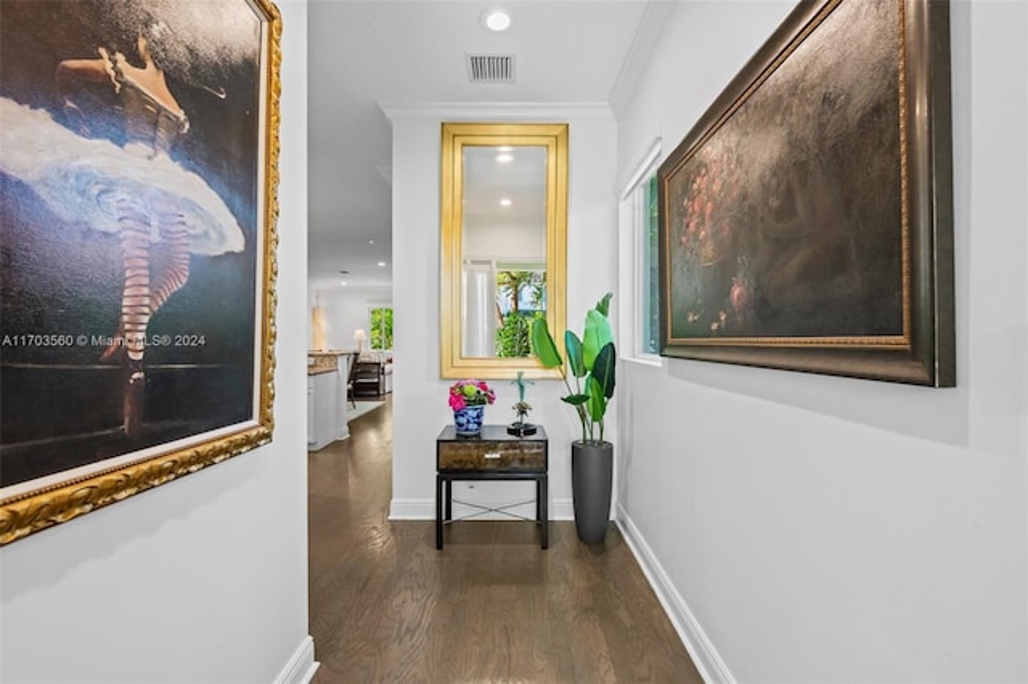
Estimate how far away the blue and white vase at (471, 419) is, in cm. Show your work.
Opposite edges: (469, 405), (469, 437)
True size: about 19.0 cm
Size in the image = 437 - 405 = 32 px
Focal length: about 480 px
Distance from the camera = focal length * true size / size in the image = 480 * 19.0 / 32 = 285.0 cm
